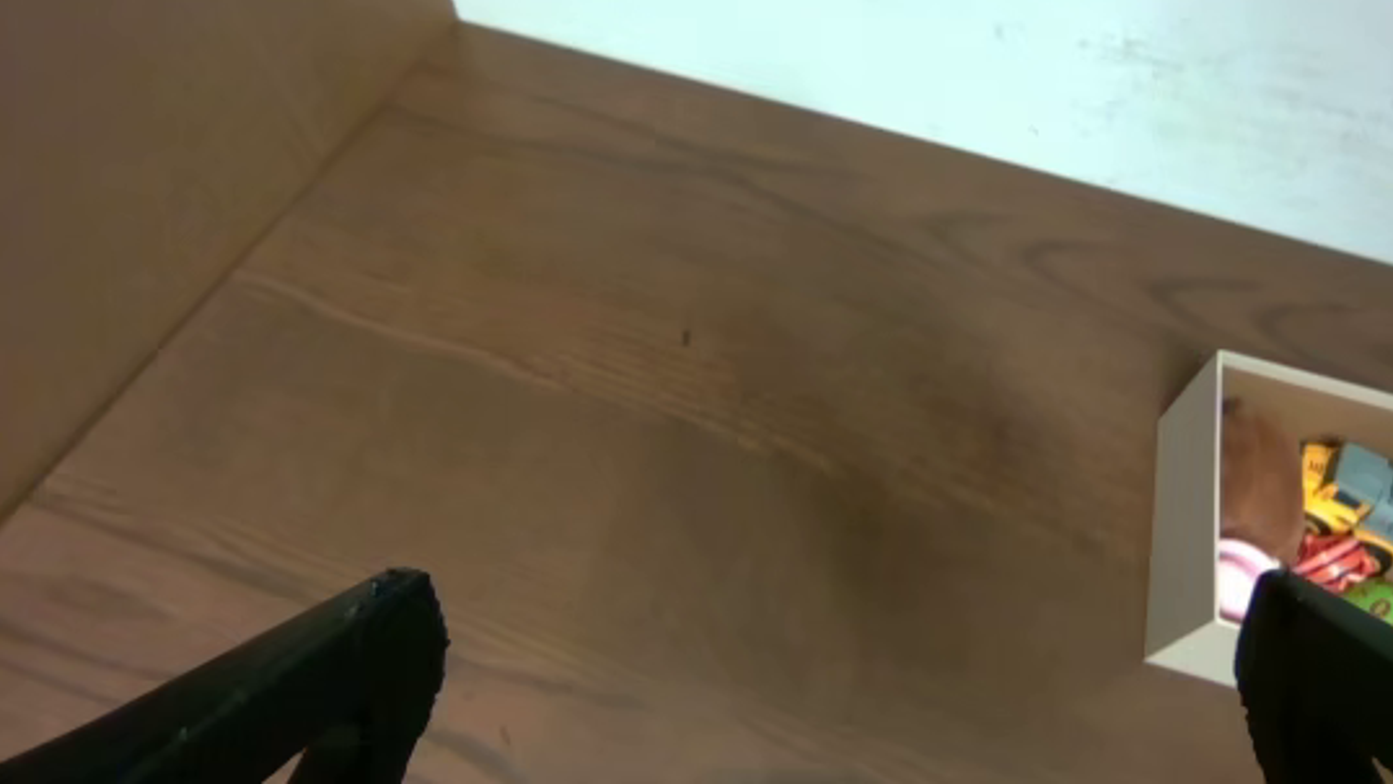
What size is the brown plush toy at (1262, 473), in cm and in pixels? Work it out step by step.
Actual size ≈ 8.8 cm
Opposite edges: (1262, 415), (1262, 549)
Apparent size = 549 - 415 = 134 px
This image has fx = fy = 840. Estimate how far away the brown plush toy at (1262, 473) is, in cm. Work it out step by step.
Distance = focal length * actual size / apparent size = 840 * 8.8 / 134 = 55.2 cm
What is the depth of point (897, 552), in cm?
57.4
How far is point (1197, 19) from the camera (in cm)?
61.8
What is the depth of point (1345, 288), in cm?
73.1
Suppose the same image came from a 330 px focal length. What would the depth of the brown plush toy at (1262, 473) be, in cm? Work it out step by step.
Distance = focal length * actual size / apparent size = 330 * 8.8 / 134 = 21.7 cm
